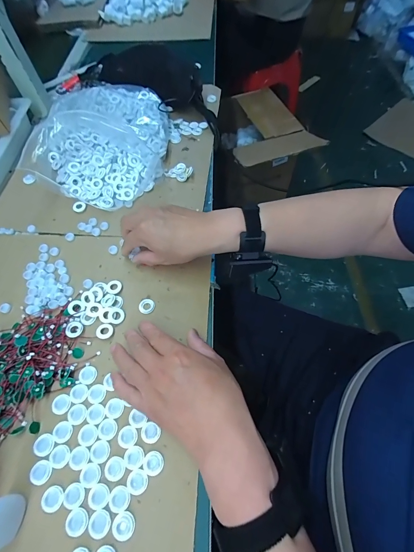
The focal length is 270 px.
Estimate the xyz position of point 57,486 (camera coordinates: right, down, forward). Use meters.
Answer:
(-0.167, 0.235, 0.304)

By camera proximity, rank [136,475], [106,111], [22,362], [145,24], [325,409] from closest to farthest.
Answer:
1. [136,475]
2. [22,362]
3. [325,409]
4. [106,111]
5. [145,24]

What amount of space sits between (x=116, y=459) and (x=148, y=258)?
10.04 inches

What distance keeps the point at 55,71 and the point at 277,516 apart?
1.38m

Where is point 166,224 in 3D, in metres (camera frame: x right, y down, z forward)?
(-0.056, -0.071, 0.371)

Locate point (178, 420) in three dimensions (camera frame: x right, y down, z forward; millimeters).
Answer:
(-29, 144, 271)

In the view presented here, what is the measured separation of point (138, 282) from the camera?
0.43 metres

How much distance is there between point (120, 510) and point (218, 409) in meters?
0.16

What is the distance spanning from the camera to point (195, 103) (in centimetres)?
59.1

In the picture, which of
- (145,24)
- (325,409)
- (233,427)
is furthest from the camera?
(145,24)

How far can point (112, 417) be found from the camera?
0.34m

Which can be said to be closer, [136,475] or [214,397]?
[214,397]

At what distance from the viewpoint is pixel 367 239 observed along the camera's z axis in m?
0.37

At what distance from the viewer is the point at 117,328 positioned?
1.287 feet

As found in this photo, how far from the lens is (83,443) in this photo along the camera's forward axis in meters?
0.32

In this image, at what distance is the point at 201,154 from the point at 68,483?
0.57 m

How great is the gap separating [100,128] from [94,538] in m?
0.67

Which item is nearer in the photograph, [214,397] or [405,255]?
[214,397]

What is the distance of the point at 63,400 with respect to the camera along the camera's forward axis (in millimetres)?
346

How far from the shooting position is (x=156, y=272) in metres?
0.44

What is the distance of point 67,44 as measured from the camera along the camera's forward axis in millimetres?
934

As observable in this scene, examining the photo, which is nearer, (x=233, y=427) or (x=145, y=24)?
(x=233, y=427)

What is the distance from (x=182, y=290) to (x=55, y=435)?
0.797 ft
